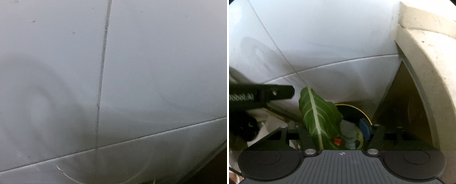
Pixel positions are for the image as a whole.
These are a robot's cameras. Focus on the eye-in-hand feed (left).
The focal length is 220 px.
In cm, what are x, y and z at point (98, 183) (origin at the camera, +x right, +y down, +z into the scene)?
(-2.4, 13.2, 30.0)

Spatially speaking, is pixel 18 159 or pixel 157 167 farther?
pixel 157 167

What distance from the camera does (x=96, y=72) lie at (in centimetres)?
13.8

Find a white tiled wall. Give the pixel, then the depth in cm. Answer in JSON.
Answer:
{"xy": [164, 57], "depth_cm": 14.5}

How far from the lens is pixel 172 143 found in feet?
0.87

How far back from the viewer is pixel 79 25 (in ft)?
0.36

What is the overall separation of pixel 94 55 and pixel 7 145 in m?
0.10

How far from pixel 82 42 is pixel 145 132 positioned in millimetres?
133

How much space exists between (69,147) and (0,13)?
141mm

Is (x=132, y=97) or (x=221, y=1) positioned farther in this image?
(x=132, y=97)

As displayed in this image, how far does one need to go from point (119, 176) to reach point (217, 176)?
0.670 feet

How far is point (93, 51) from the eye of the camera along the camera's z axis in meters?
0.12

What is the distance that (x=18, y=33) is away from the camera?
10.0 cm

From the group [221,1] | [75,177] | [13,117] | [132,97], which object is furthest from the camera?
[75,177]

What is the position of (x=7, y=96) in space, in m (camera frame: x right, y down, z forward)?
(-0.066, 0.000, 0.126)

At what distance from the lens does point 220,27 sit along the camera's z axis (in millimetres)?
134

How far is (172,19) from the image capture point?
0.398ft

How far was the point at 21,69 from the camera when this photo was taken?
11.6 centimetres
